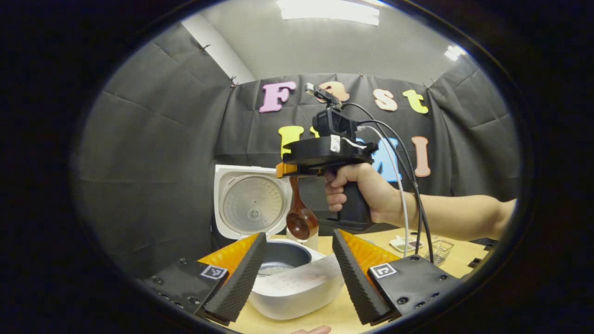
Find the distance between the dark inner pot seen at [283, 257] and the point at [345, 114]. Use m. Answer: about 1.010 m
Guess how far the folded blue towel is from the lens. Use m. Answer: This photo doesn't show any folded blue towel.
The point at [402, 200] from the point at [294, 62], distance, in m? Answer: about 2.702 m
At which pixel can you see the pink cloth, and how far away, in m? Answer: I don't see any pink cloth in this image.
